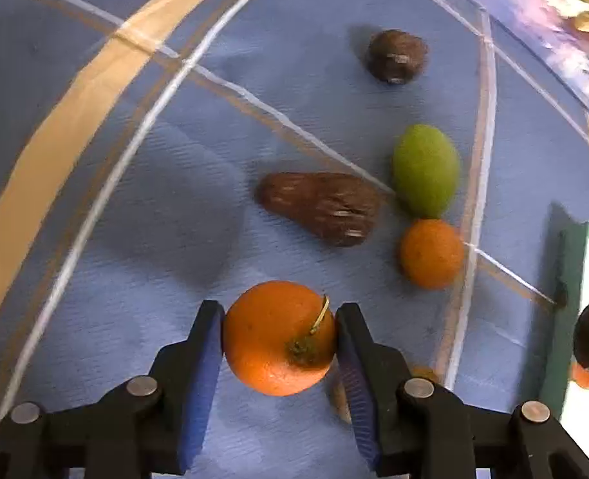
Prompt: Tell me the distance from the viewpoint to the round brown fruit at (396,55).
Response: Around 21.4 cm

Prompt: For this photo, is the long brown fruit at (320,207) or point (152,423) closer to the camera?
Response: Point (152,423)

Prompt: Work out how far the stem at (307,350) is from the green fruit at (425,170).
Response: Around 12.5 cm

Prompt: What distance separates the green fruit at (425,170) from the camera?
Response: Around 19.2 cm

Prompt: Does the gap between the lens and point (56,51) exceed 8.5 cm?
Response: Yes

Prompt: Let me know the depth of the stem at (307,350).
Response: Around 10.6 cm

